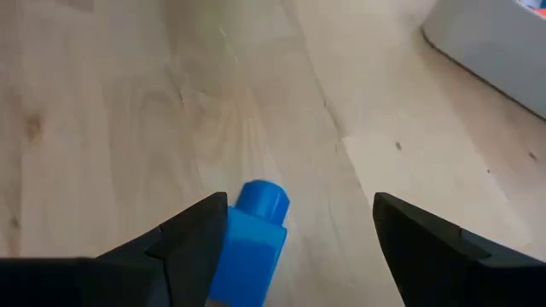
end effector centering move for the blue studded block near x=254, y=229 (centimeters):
left: 1.9 and down: 1.9
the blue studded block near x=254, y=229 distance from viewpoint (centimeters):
12.2
